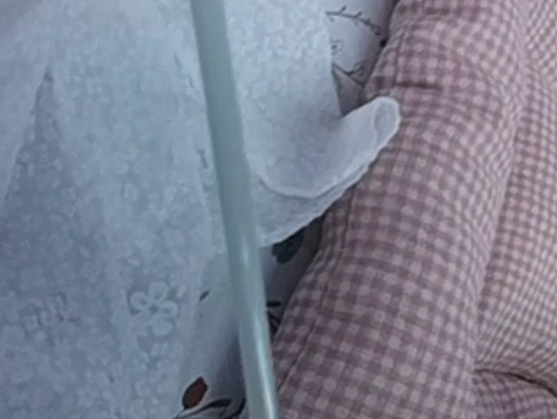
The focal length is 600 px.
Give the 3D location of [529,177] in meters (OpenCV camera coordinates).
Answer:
(0.122, -0.015, 0.274)

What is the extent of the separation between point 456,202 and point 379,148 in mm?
34

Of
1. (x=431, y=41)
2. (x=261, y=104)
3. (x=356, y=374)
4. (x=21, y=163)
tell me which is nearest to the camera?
(x=21, y=163)

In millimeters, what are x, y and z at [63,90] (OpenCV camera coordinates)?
(-56, -31, 147)

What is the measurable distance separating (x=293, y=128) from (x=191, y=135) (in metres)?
0.047

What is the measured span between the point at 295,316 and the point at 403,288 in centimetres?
3.6

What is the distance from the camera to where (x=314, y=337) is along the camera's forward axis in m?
0.182

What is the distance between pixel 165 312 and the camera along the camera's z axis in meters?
0.169

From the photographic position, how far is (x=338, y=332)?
179mm

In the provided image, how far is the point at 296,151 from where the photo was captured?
0.660 ft

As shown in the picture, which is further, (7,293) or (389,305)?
(389,305)

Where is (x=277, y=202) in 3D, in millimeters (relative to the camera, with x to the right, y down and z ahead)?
(0, -2, 189)

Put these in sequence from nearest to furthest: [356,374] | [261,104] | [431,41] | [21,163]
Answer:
[21,163] < [356,374] < [261,104] < [431,41]

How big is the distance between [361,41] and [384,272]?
0.116 m

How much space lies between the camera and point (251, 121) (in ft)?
0.625

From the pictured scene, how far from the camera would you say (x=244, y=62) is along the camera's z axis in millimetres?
185

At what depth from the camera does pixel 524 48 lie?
25.0 centimetres

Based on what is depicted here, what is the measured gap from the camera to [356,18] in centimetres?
25.3

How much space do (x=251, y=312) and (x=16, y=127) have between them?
0.095m

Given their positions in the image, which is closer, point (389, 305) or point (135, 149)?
point (135, 149)

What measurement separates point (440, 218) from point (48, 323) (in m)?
0.128

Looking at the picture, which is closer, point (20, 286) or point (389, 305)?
point (20, 286)

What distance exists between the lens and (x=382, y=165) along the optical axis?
0.672 feet
